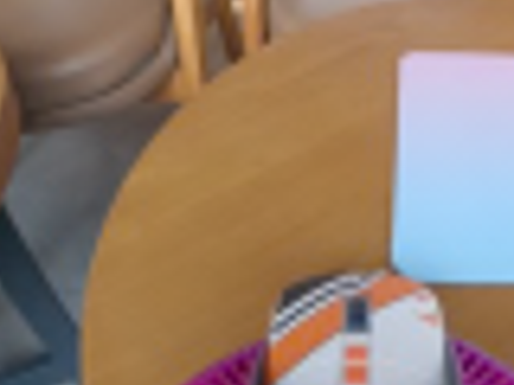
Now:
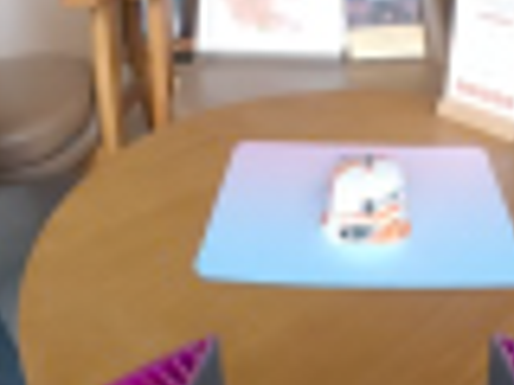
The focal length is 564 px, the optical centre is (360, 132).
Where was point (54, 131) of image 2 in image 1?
[118, 56]
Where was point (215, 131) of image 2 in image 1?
[364, 37]
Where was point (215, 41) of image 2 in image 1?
out of view
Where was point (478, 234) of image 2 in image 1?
out of view
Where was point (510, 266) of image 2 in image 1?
out of view
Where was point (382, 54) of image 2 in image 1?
out of view
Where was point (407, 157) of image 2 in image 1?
out of view
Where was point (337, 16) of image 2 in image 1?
out of view
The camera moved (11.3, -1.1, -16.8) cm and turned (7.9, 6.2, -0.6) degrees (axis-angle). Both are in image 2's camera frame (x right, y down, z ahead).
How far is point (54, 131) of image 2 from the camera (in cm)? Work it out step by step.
Match in image 1: (118, 56)
Lens distortion: too large to triangulate
Depth by eye ≈ 82.5 cm
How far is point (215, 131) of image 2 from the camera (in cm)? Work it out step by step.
Match in image 1: (364, 37)
Lens distortion: small
With the camera's turn undone = (364, 37) rotated by (-7.9, -6.2, 0.6) degrees = (304, 115)
Disparity in x = 304 - 215 = 89 px
Pixels from centre = 304 - 360 = -56 px
Depth = (focal length · move right - pixels from centre · move ahead) / disparity = (564 · 11.3 - (-56) · (-16.8)) / 89 = (6373.2 - 940.8) / 89 = 5432.4 / 89 = 61.0 cm
